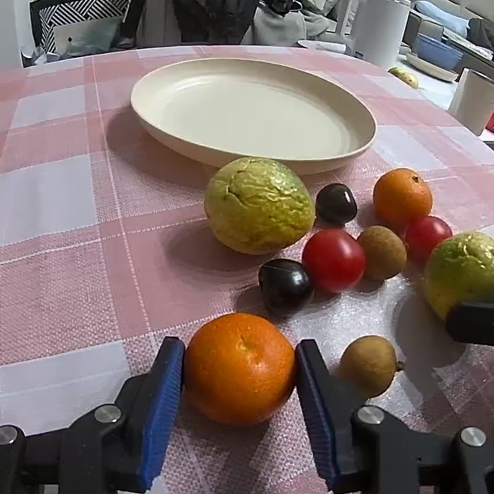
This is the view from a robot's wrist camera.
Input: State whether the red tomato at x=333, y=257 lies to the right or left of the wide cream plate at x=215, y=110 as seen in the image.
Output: right
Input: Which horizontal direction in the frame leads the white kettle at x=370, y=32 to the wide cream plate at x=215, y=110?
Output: left
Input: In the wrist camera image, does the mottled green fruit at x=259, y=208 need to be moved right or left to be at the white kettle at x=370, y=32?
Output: right
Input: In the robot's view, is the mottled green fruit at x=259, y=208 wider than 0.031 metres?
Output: yes
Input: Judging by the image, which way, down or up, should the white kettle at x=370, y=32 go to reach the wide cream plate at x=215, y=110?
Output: down
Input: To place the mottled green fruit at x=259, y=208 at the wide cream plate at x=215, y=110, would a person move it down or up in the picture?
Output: up
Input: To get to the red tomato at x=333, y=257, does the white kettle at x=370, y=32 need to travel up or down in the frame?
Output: down
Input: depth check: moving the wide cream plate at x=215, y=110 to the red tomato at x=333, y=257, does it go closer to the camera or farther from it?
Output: closer
